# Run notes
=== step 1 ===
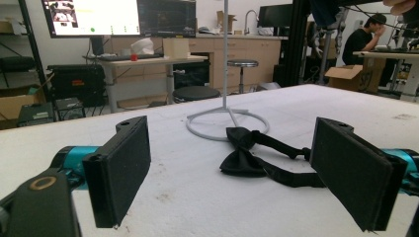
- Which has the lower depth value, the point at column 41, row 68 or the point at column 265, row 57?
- The point at column 41, row 68.
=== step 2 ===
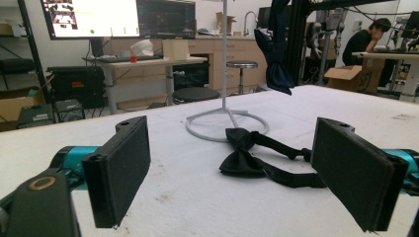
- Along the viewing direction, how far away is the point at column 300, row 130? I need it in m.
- 0.35 meters.
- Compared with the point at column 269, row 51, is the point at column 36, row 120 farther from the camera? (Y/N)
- Y.
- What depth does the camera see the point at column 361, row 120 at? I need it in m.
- 0.40 meters.
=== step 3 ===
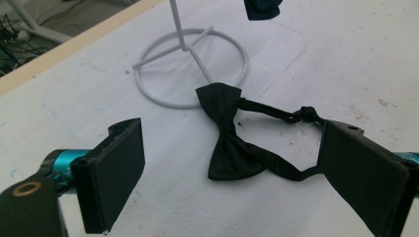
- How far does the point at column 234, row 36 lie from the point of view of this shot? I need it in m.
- 0.29 meters.
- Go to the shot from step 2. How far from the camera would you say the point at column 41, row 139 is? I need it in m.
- 0.31 meters.
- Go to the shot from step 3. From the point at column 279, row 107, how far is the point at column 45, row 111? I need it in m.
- 0.26 meters.
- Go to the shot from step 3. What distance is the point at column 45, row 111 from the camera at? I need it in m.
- 0.24 meters.
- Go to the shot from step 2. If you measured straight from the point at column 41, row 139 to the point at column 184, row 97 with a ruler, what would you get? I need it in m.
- 1.02 meters.
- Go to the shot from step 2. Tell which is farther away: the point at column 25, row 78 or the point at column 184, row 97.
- The point at column 25, row 78.
